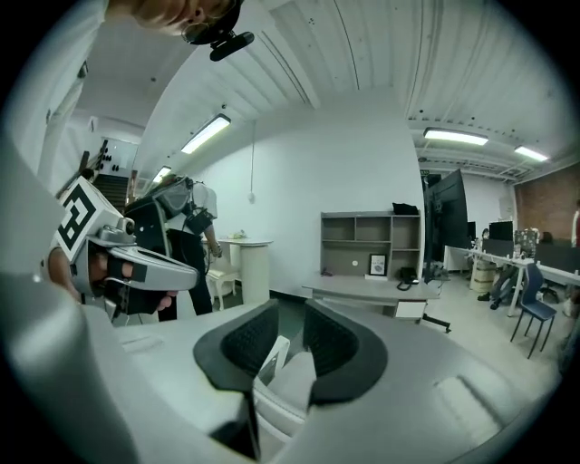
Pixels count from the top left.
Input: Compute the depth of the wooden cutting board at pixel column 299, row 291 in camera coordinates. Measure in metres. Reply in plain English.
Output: I can't see the wooden cutting board here.
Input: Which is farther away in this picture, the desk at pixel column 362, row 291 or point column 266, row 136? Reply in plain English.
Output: I'd go with point column 266, row 136.
